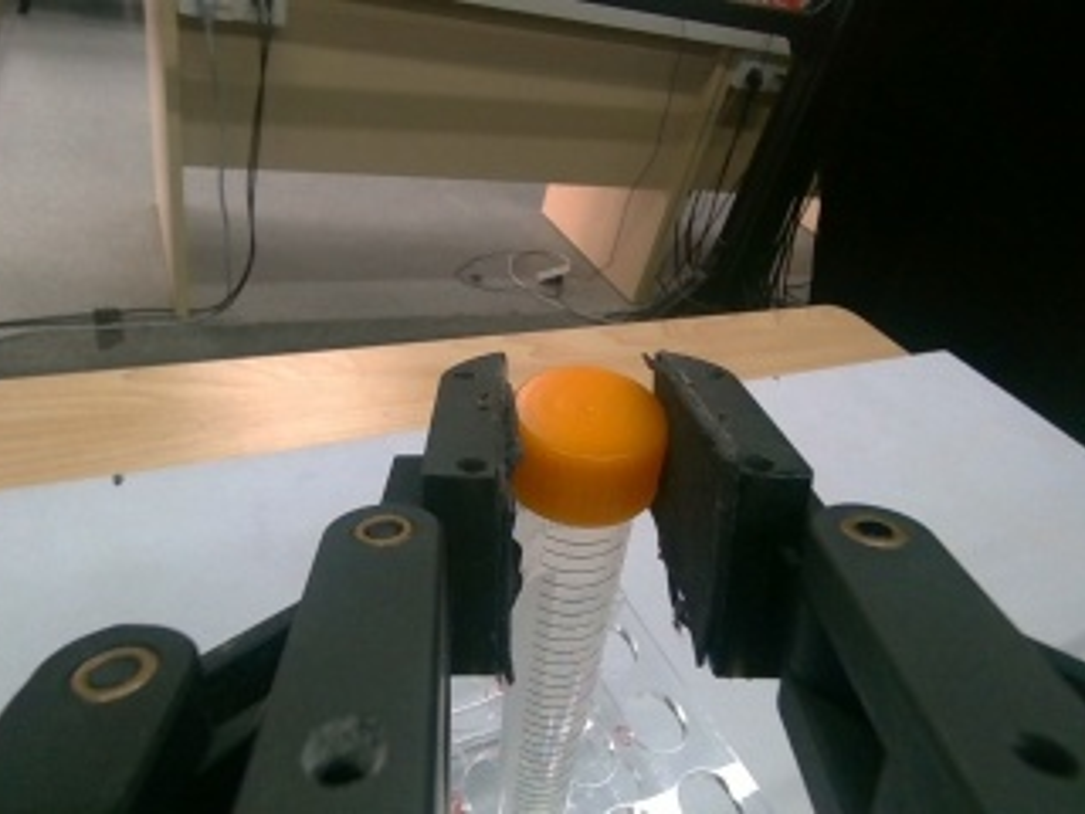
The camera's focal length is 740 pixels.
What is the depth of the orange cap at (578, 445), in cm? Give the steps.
Physical span ≈ 1.7 cm
Opposite edges: (525, 443), (664, 449)
Apparent span = sqrt((664 - 525)^2 + (449 - 443)^2) = 139 px
Distance = focal length * physical span / apparent span = 740 * 1.7 / 139 = 9.1 cm
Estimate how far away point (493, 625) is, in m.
0.078
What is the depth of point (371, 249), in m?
1.970
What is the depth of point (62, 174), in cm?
195.9
